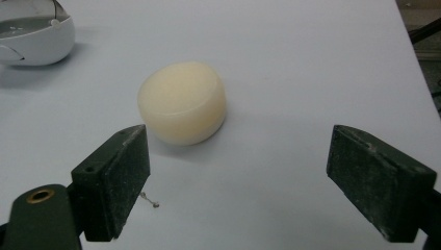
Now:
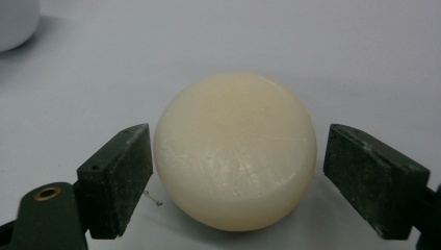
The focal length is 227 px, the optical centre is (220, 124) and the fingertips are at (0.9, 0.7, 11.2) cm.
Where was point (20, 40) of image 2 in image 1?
[57, 58]
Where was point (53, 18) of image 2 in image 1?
[83, 44]
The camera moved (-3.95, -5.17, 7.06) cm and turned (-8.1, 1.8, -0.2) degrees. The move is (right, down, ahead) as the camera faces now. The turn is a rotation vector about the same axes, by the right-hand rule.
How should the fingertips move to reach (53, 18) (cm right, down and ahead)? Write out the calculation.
Match in image 1: (83, 44)
Lens distortion: small
Without the rotation = (83, 44) rotated by (8.1, -1.8, 0.2) degrees = (64, 3)
Shift in y = 3 - 18 = -15 px
Pixels from centre = 3 - 124 = -121 px
Depth = (focal length × move down - pixels from centre × move ahead) / shift = (227 × (-5.17) - (-121) × 7.06) / (-15) = (-1173.59 - (-854.26)) / (-15) = -319.33 / (-15) = 21.3 cm
Right of the camera ≈ -15.8 cm
Down from the camera ≈ -10.1 cm
Offset = (right, down, depth) - fingertips = (-15.8, -10.1, 21.3) - (0.9, 0.7, 11.2) = (-16.7, -10.8, 10.1) cm
If I closed now, would that point be between the fingertips? no
